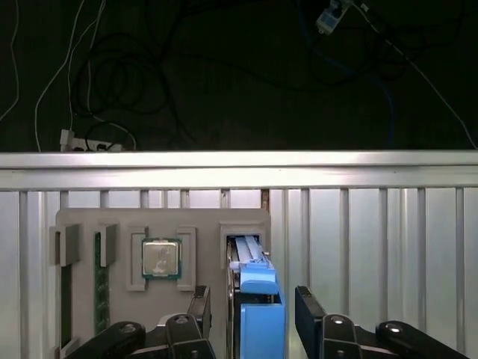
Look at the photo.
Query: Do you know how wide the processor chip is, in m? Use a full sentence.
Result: For the processor chip, the width is 0.035 m.
